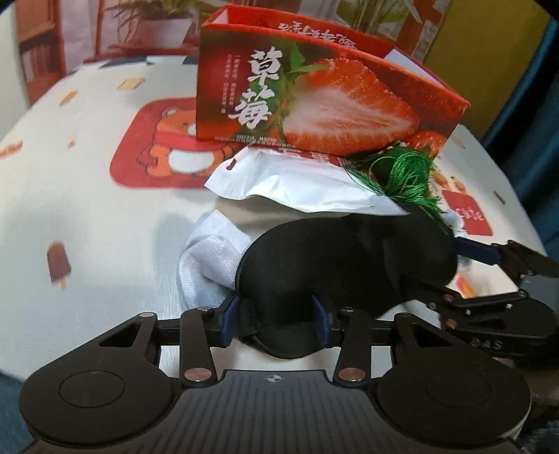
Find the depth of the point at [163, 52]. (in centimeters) 53 centimeters
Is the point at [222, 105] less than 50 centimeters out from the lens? Yes
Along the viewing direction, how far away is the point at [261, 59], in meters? 0.19 meters
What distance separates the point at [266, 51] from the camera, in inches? 7 inches
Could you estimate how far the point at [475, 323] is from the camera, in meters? 0.12 meters
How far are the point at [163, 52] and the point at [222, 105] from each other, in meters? 0.54 meters
